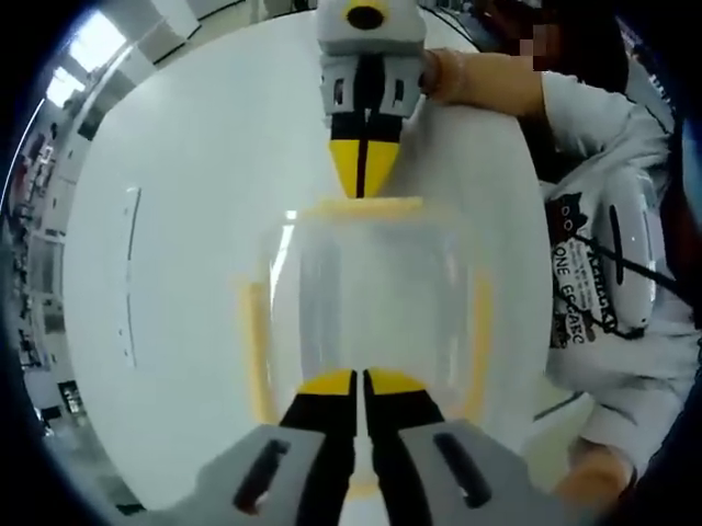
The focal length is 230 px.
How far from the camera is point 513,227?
0.207m

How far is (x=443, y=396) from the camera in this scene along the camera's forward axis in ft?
0.626

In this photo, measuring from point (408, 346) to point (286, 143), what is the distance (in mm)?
249

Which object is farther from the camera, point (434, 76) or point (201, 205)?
point (201, 205)

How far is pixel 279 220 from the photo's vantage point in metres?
0.219

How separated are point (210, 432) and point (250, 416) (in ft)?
0.290

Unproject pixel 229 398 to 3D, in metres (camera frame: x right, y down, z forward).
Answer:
(-0.144, 0.154, 0.200)

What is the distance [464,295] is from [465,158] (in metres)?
0.148

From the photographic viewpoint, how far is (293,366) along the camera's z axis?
0.202 meters

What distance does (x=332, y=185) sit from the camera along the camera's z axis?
0.724ft

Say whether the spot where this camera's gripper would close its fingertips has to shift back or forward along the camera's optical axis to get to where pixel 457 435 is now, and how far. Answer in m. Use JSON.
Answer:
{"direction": "back", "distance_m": 0.074}

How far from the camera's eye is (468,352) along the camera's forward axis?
19.5 cm

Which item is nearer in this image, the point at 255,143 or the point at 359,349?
the point at 359,349

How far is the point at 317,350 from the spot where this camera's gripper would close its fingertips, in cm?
9.1

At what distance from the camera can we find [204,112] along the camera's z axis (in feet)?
0.819

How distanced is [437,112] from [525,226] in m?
0.169

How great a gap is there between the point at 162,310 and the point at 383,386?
290 mm

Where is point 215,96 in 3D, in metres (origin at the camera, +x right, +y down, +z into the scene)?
(-0.231, -0.270, 0.253)

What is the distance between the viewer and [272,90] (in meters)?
0.244

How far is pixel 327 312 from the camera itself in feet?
0.678

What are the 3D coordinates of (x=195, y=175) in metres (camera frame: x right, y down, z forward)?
(-0.210, -0.113, 0.234)

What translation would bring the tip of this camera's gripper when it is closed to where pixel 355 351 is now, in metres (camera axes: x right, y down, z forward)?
(0.002, 0.030, 0.077)

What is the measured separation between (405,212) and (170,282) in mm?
287

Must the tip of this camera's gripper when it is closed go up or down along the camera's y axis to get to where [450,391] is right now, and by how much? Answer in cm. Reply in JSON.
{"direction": "down", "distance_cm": 7.8}
